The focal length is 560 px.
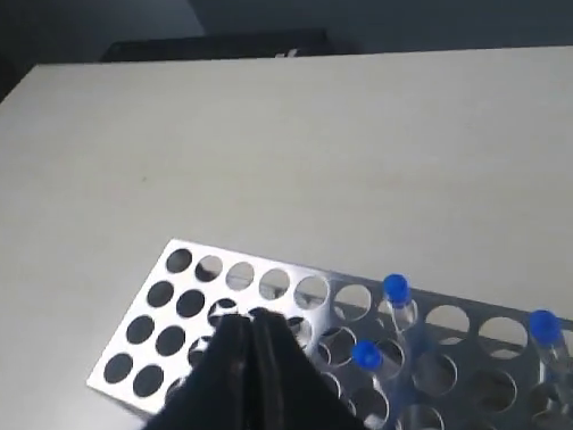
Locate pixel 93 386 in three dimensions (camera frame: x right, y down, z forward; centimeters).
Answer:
(-12.0, 10.7, 34.8)

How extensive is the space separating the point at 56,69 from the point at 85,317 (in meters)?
0.531

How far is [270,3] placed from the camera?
1.013 m

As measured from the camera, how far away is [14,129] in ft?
2.664

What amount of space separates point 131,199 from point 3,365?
20.1 centimetres

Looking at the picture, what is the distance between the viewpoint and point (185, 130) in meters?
0.643

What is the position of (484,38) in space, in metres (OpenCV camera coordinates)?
(0.299, -0.267, 0.865)

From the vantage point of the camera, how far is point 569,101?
464 mm

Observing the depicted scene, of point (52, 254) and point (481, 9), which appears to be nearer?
point (52, 254)

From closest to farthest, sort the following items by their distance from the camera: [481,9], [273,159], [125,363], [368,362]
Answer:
[368,362]
[125,363]
[273,159]
[481,9]

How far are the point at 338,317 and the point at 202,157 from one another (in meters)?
0.330

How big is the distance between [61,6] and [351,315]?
4.390ft

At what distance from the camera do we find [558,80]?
1.583 ft

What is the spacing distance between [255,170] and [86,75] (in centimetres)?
42.3

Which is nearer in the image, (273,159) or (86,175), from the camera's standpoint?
(273,159)

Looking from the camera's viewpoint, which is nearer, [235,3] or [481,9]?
[481,9]

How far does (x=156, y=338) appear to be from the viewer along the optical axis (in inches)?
13.93

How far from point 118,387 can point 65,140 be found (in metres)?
0.484

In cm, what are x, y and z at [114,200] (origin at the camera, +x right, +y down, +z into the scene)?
(-19.0, -1.6, 60.9)

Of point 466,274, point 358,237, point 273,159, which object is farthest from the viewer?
point 273,159

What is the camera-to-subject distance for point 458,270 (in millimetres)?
407

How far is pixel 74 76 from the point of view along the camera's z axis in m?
0.847

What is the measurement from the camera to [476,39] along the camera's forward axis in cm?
87.4
